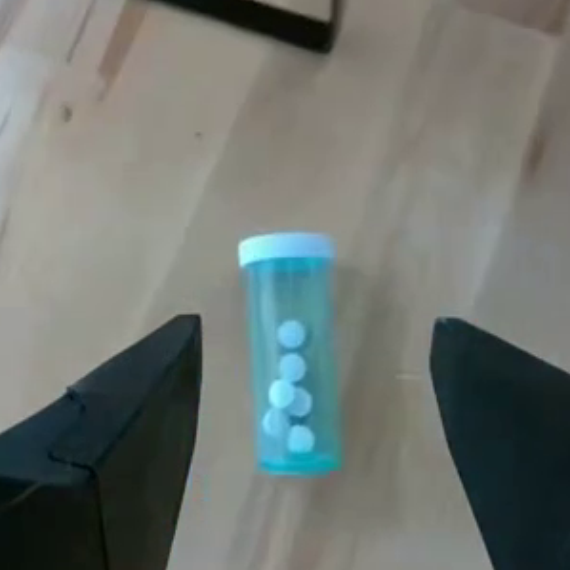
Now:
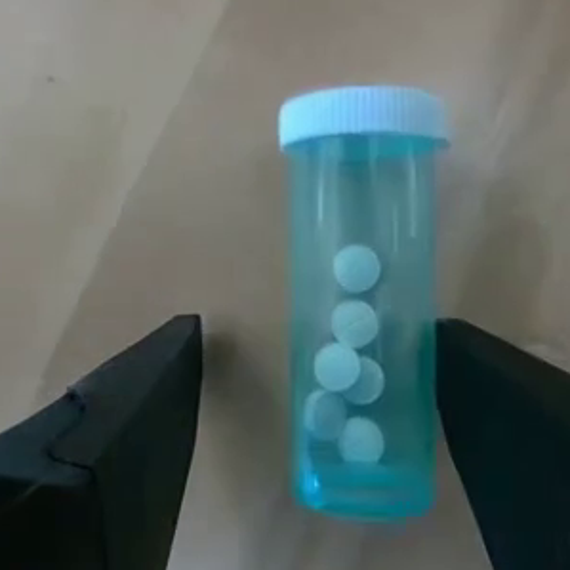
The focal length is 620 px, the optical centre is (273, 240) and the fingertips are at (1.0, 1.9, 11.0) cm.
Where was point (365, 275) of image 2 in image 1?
[296, 338]
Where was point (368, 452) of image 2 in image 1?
[304, 444]
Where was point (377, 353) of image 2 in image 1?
[305, 385]
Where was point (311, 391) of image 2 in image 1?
[267, 410]
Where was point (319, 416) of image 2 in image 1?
[272, 424]
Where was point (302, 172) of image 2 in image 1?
[253, 281]
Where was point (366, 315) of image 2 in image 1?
[298, 362]
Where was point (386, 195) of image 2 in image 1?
[301, 293]
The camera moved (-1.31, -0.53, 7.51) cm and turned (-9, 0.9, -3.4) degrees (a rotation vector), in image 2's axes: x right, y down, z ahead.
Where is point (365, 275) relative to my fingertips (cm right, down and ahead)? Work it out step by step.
Same point in image 1: (296, 338)
Lens distortion: small
With the camera's turn undone = (296, 338) rotated by (9, -0.9, 3.4) degrees = (283, 241)
Disparity in x = 283 - 365 = -82 px
Pixels from centre = 283 - 273 = 10 px
Depth = (focal length · move right - pixels from centre · move ahead) / disparity = (620 · (-1.31) - 10 · 7.51) / (-82) = (-812.2 - 75.1) / (-82) = -887.3 / (-82) = 10.8 cm
Right of the camera = (x - centre x) · depth / focal length = (365 - 273) · 10.8 / 620 = 1.6 cm
Down from the camera = (y - centre y) · depth / focal length = (275 - 240) · 10.8 / 620 = 0.6 cm
From the fingertips = (right, down, depth) - fingertips = (1.6, 0.6, 10.8) - (1.0, 1.9, 11.0) = (0.6, -1.3, -0.2) cm
Between the fingers? maybe
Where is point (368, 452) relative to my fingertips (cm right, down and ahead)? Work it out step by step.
Same point in image 1: (304, 444)
Lens distortion: small
With the camera's turn undone = (304, 444) rotated by (9, -0.9, 3.4) degrees = (284, 342)
Disparity in y = 342 - 452 = -110 px
Pixels from centre = 342 - 240 = 102 px
Depth = (focal length · move down - pixels from centre · move ahead) / disparity = (620 · (-0.53) - 102 · 7.51) / (-110) = (-328.6 - 766.02) / (-110) = -1094.62 / (-110) = 10.0 cm
Right of the camera = (x - centre x) · depth / focal length = (368 - 273) · 10.0 / 620 = 1.5 cm
Down from the camera = (y - centre y) · depth / focal length = (452 - 240) · 10.0 / 620 = 3.4 cm
From the fingertips = (right, down, depth) - fingertips = (1.5, 3.4, 10.0) - (1.0, 1.9, 11.0) = (0.5, 1.5, -1.0) cm
Between the fingers? maybe
